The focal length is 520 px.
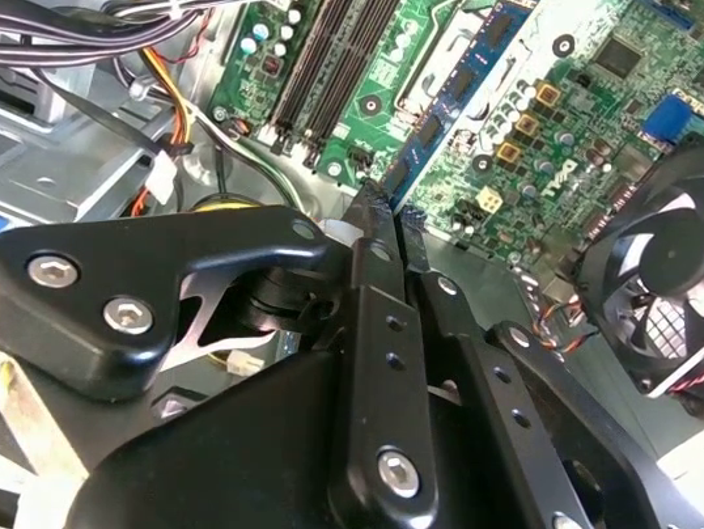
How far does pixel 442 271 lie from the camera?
1.043 ft

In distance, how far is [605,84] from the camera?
0.281 m

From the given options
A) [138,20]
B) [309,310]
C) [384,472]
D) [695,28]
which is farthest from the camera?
[695,28]

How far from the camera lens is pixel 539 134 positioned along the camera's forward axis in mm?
296

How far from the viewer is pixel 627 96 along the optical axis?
28.4 cm

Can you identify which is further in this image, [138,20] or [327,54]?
[327,54]

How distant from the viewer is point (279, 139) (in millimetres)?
289

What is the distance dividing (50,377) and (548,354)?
0.321 feet

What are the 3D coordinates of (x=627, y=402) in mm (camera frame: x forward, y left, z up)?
(253, -133, -67)

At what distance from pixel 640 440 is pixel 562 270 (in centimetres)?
10.2

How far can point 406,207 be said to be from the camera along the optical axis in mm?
161

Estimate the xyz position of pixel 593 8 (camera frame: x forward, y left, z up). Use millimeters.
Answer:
(261, -122, 130)

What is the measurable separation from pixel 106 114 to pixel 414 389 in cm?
19.6

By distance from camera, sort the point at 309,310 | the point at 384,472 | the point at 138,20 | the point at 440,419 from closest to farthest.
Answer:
the point at 384,472
the point at 440,419
the point at 309,310
the point at 138,20

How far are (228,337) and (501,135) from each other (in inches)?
9.13

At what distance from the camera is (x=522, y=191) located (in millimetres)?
308

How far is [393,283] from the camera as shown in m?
0.115

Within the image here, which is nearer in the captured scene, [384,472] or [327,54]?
[384,472]

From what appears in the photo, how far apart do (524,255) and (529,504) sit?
290 millimetres

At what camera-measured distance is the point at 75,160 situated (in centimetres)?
19.9

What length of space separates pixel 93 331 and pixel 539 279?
1.009ft

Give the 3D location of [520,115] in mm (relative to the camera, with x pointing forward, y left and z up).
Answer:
(286, -93, 82)

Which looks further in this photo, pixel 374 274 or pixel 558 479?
pixel 374 274
